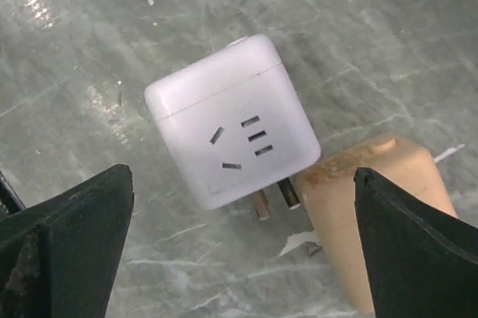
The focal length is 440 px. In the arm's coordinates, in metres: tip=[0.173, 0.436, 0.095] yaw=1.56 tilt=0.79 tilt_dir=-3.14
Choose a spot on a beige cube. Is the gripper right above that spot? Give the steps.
Beige cube: at (336, 220)
Spot straight below the gripper: (245, 162)
Error right in the picture ~ 0.037 m
Error up in the picture ~ -0.024 m
Picture right, in the arm's axes = (cos(yaw), sin(yaw)) = (cos(1.56), sin(1.56)) = (0.011, 1.000)
Picture up, in the arm's axes = (-sin(yaw), cos(yaw)) = (-1.000, 0.011)
Move = error right * picture right + error up * picture up = 0.037 * (0.011, 1.000) + (-0.024) * (-1.000, 0.011) = (0.024, 0.037) m
Goal = tip + move = (0.173, 0.436) + (0.024, 0.037) = (0.197, 0.473) m
Distance to move = sqrt(0.024**2 + 0.037**2) = 0.044 m
Lined up (within 0.02 m)? 0.044 >= 0.02, so no
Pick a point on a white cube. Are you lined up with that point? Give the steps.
White cube: at (231, 118)
Spot straight below the gripper: (245, 162)
Error right in the picture ~ -0.005 m
Error up in the picture ~ 0.018 m
Picture right, in the arm's axes = (cos(yaw), sin(yaw)) = (cos(1.56), sin(1.56)) = (0.011, 1.000)
Picture up, in the arm's axes = (-sin(yaw), cos(yaw)) = (-1.000, 0.011)
Move = error right * picture right + error up * picture up = -0.005 * (0.011, 1.000) + 0.018 * (-1.000, 0.011) = (-0.018, -0.005) m
Goal = tip + move = (0.173, 0.436) + (-0.018, -0.005) = (0.155, 0.431) m
Distance to move = sqrt((-0.018)**2 + (-0.005)**2) = 0.019 m
Lined up (within 0.02 m)? 0.019 < 0.02, so yes
